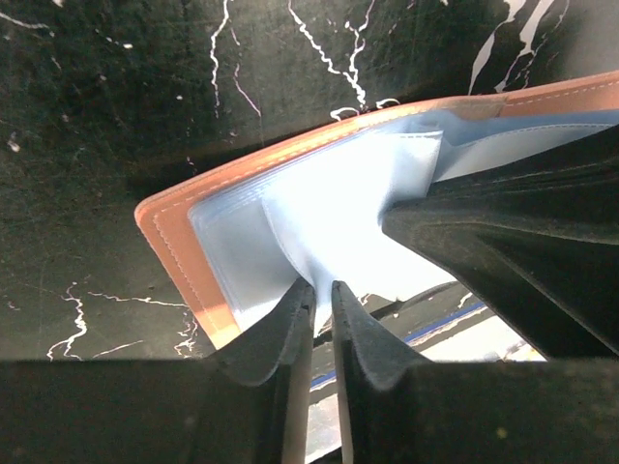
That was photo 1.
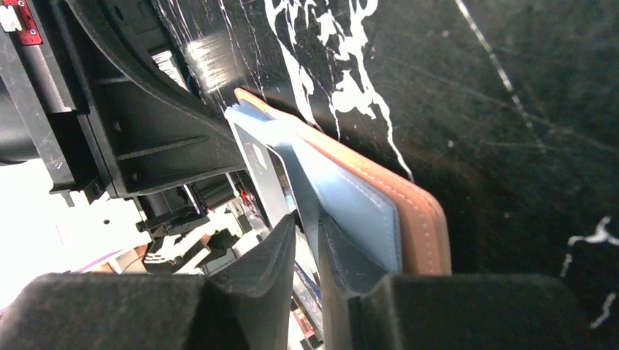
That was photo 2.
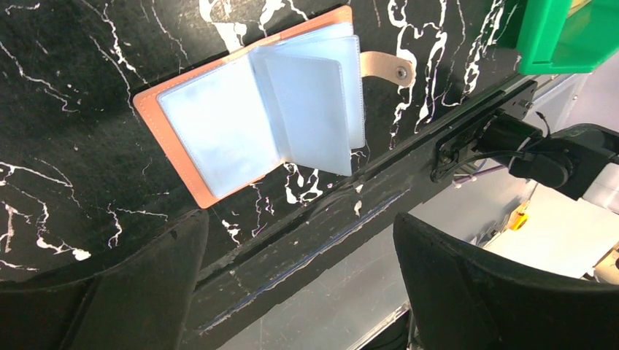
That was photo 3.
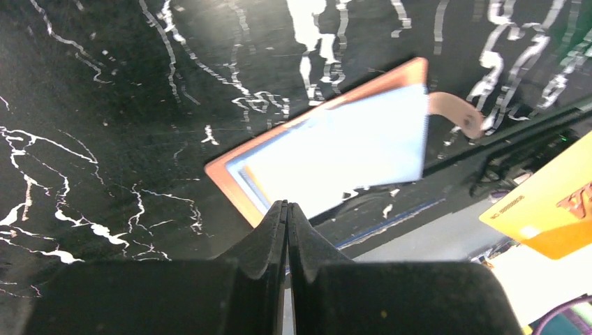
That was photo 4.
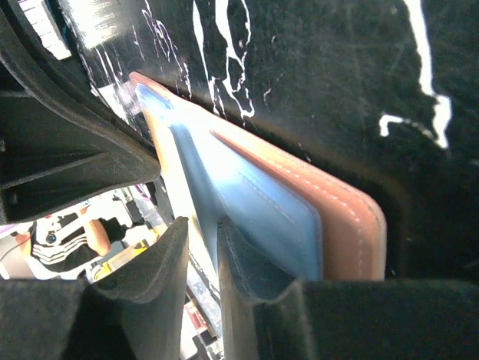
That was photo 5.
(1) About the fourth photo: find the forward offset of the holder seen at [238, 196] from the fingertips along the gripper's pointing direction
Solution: 1.8 inches
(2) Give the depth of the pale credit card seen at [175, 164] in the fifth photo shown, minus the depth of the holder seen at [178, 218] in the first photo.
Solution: 1.9 inches
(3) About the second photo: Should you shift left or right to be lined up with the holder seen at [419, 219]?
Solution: Right
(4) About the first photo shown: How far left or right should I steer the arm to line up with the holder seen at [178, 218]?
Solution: Left 1.3 inches
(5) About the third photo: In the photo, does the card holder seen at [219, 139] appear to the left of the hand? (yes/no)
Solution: Yes
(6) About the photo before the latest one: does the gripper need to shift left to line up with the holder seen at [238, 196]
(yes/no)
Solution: Yes
